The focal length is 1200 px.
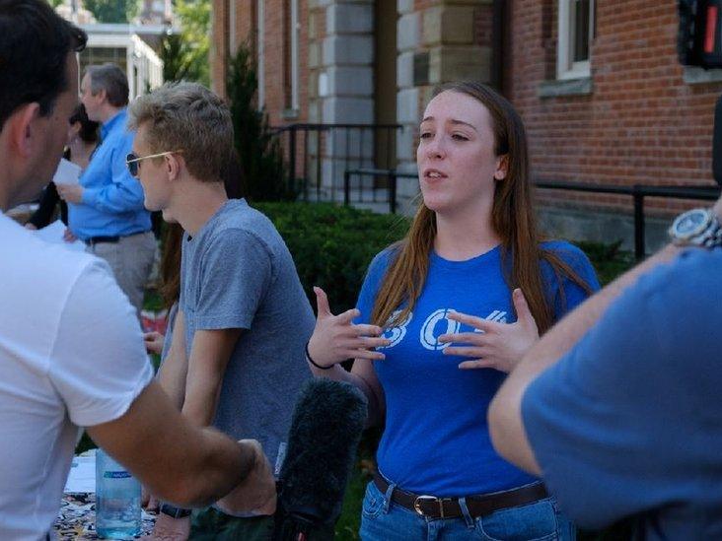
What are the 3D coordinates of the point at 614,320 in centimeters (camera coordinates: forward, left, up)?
(139, -29, -6)

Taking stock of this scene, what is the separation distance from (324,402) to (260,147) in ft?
47.9

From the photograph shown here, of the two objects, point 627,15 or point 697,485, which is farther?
point 627,15

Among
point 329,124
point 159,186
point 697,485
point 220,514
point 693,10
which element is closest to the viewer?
point 697,485

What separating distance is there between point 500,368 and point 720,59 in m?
1.01

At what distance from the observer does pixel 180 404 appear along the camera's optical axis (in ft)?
12.0

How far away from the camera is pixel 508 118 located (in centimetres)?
329

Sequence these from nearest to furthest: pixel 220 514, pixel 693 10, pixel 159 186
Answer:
1. pixel 693 10
2. pixel 220 514
3. pixel 159 186

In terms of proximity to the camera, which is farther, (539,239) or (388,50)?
(388,50)

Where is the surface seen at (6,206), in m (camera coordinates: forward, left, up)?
(2.10, 0.62, 0.11)

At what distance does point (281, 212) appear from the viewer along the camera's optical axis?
31.6 ft

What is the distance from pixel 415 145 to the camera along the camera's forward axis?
1515 cm

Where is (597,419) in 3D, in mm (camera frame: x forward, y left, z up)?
(1408, -277, -175)

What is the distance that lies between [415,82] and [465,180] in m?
12.4

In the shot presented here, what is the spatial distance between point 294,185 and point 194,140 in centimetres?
1389

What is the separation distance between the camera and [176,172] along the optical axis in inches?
142

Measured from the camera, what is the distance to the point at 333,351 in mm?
2973

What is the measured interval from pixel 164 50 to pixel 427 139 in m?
14.7

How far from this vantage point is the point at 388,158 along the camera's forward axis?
18841 millimetres

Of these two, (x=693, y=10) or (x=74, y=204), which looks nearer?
(x=693, y=10)

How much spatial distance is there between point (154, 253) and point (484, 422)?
606 centimetres

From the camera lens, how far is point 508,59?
14.4m

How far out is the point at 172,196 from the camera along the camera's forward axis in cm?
366
